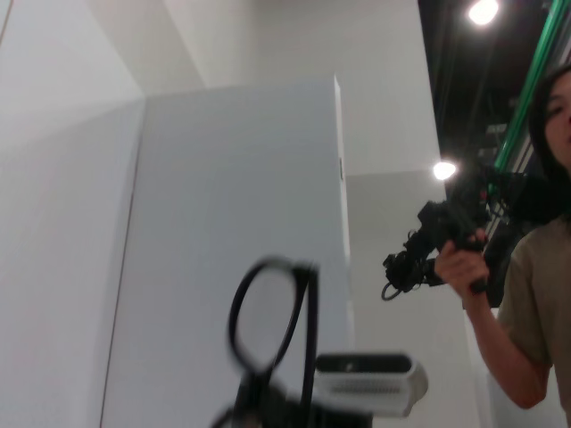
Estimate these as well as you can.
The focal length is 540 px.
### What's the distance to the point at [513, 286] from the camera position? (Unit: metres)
Roughly 0.945 m.

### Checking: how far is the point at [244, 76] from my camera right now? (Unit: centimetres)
Maybe 216.2 cm.

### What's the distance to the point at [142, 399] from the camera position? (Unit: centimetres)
About 82.5 cm.

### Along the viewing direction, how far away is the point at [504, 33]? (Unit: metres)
Roughly 3.599 m.

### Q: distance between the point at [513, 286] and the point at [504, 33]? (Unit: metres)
Around 3.153 m.

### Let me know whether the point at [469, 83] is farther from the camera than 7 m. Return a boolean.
false

